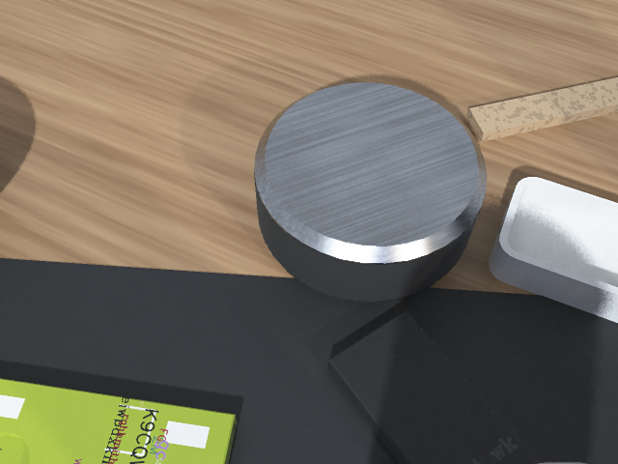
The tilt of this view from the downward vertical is 34 deg.
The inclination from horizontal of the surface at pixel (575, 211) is 90 deg.
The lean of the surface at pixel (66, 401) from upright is 90 deg.
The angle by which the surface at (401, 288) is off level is 90 deg.
